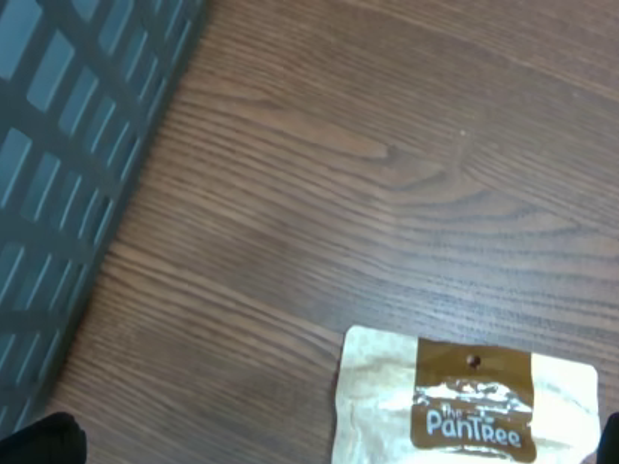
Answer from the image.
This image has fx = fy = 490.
Input: Left of the end effector or right of it, where's the tan Pantree pouch @ column 466, row 433?
[A] right
[B] left
Output: [A]
Input: How far does the TCP still need to travel forward to reach the level of the tan Pantree pouch @ column 466, row 433?
[A] 38.5 centimetres
[B] 13.4 centimetres
[C] 19.1 centimetres
[D] 27.1 centimetres
Output: [B]
